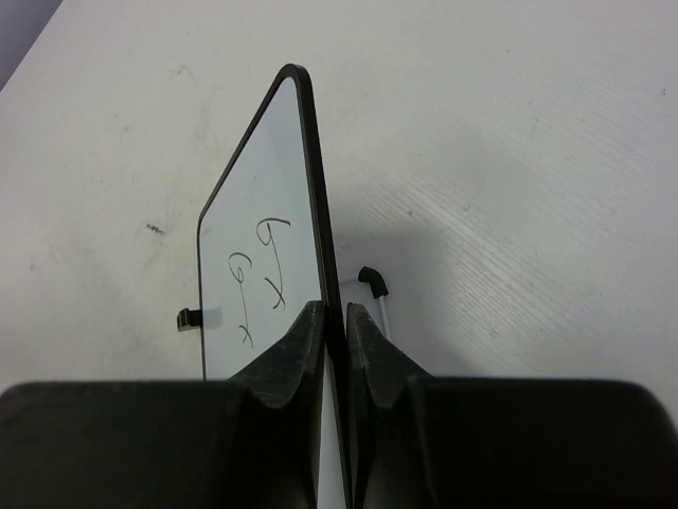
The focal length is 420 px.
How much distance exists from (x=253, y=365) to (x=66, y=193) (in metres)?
0.491

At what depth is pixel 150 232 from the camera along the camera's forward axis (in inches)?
15.74

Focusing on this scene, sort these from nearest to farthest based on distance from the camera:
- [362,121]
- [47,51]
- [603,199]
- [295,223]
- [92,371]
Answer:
[295,223], [603,199], [362,121], [92,371], [47,51]

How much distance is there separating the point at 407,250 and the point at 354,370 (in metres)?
0.206

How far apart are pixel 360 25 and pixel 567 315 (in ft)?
0.897

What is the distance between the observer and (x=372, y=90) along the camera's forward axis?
32.8 centimetres

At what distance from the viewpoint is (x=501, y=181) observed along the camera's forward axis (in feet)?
0.892

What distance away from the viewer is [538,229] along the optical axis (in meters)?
0.256

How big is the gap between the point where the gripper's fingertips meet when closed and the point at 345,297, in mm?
153

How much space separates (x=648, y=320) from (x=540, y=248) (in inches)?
2.62

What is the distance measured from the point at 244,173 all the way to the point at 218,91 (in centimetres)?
21.2

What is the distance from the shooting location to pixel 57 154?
495 mm

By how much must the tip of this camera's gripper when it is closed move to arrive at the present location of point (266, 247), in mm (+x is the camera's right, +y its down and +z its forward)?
(-30, -21, 49)

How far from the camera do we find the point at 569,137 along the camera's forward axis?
0.260 metres

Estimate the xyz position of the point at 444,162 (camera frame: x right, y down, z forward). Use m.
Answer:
(0.075, -0.063, 0.291)

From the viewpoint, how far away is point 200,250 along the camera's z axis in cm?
32.3

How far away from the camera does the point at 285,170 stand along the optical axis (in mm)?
179

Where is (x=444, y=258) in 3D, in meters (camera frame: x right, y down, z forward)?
(0.071, 0.003, 0.277)

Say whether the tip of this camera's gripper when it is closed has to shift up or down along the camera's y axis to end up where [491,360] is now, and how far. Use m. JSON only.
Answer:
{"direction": "down", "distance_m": 0.046}

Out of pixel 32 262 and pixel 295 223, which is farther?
pixel 32 262

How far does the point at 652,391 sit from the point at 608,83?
0.600 feet

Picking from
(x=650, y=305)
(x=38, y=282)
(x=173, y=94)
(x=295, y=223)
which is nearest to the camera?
(x=295, y=223)

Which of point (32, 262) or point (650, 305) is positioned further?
point (32, 262)

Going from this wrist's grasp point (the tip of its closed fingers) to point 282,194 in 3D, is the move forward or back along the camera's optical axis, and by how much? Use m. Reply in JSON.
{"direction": "forward", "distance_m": 0.033}

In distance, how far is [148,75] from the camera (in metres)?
0.451

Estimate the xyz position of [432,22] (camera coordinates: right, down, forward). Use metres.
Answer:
(0.074, -0.177, 0.318)

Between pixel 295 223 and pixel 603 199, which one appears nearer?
pixel 295 223
